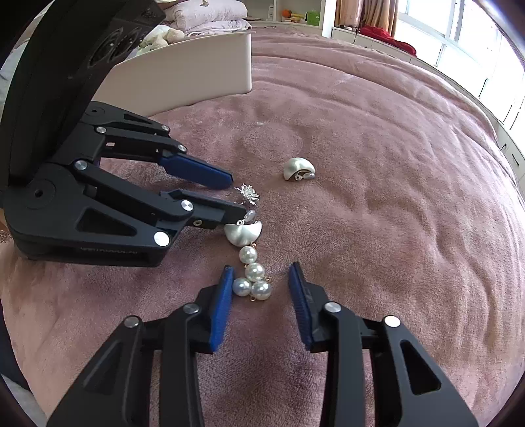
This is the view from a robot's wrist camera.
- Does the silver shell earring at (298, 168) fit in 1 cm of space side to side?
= no
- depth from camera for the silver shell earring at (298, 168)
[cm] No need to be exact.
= 15
